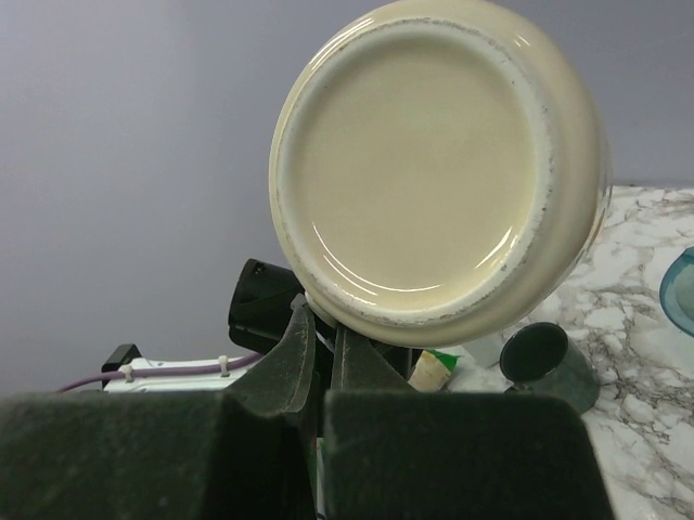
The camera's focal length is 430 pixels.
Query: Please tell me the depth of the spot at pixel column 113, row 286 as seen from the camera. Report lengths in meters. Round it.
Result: 0.71 m.
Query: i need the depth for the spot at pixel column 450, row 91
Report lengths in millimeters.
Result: 97 mm.
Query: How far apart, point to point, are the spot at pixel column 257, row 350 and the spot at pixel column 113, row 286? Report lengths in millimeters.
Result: 497 mm.
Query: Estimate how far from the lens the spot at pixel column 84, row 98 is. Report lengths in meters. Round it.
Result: 0.65 m.
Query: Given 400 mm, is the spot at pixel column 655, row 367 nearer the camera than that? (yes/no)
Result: No.
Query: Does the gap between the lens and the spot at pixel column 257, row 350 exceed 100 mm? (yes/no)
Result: Yes.
